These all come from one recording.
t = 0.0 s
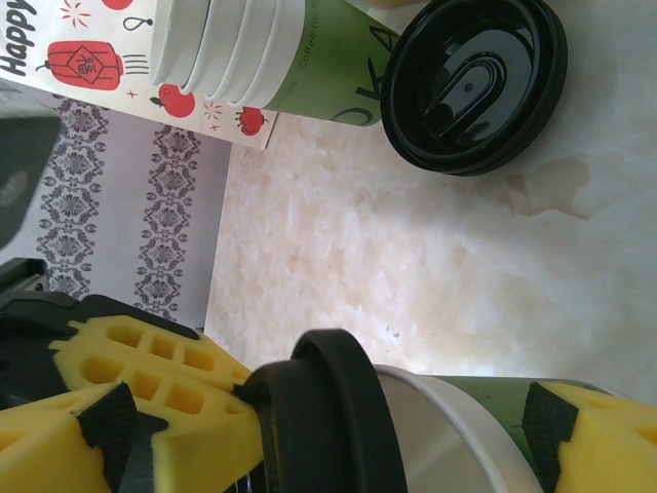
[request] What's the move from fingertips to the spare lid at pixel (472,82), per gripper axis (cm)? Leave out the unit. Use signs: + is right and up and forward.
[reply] (+7, +6, +15)
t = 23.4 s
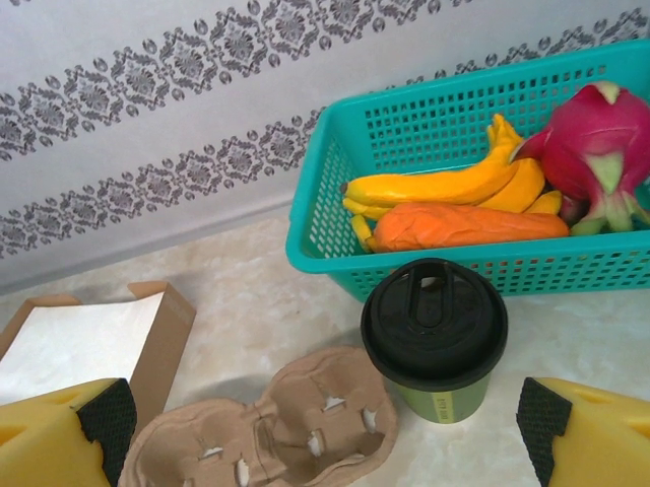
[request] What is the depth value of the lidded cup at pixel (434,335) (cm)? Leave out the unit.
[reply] 23
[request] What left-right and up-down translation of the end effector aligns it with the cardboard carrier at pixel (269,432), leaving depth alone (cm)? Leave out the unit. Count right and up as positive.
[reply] (-4, -19)
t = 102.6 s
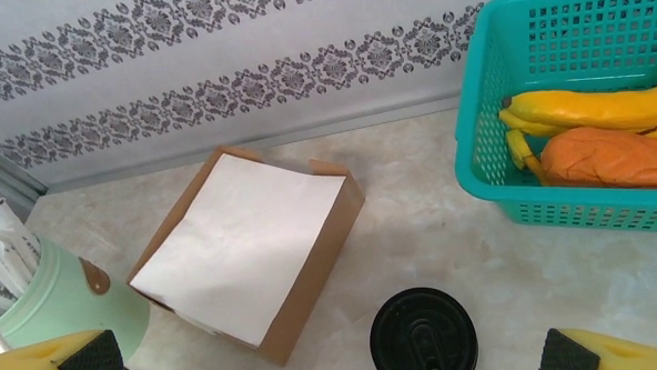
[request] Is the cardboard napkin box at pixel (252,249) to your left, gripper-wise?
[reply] Yes.
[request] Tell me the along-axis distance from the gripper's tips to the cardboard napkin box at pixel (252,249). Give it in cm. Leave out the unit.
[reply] 33
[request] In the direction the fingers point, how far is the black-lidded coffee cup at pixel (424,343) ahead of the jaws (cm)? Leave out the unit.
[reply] 21
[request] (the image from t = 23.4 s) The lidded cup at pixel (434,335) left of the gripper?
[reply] No.
